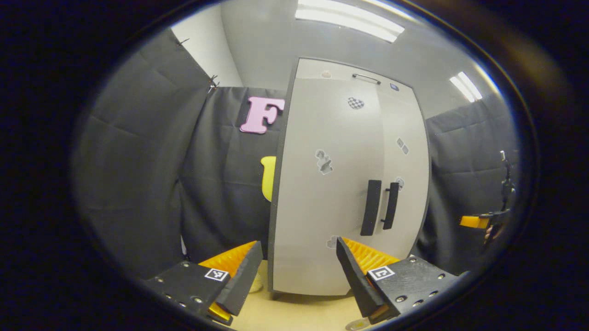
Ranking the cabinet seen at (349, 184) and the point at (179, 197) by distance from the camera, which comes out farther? point at (179, 197)
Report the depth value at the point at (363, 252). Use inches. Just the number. 3.9
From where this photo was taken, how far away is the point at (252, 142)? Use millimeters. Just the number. 961
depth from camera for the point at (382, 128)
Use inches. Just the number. 15.2
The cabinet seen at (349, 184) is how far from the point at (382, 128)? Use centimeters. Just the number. 23.1
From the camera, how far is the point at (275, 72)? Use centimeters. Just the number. 208.9
